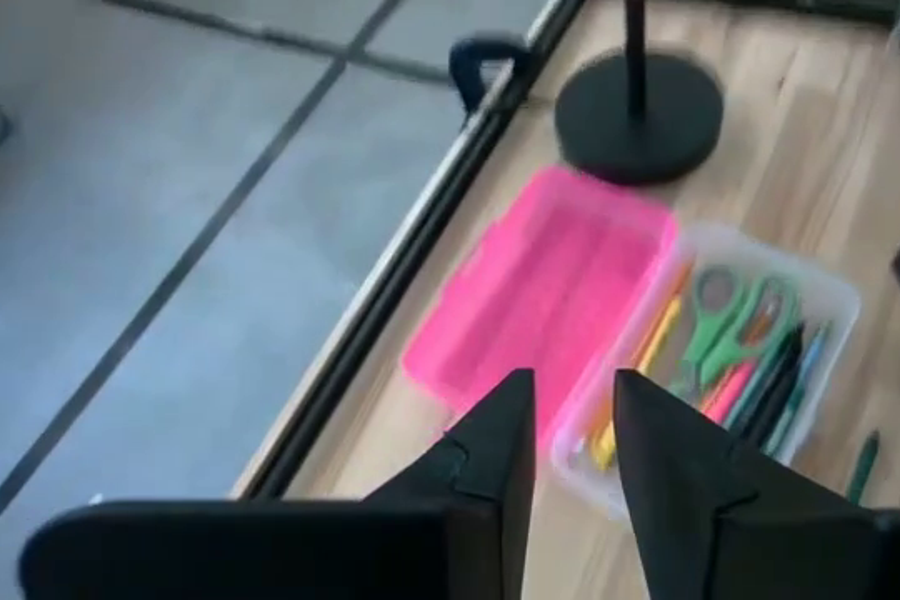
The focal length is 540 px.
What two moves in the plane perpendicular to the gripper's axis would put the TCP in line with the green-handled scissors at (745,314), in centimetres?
Move 14.5 cm right and 8.6 cm down.
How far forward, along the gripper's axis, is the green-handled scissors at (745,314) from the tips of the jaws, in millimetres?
Roughly 272 mm.
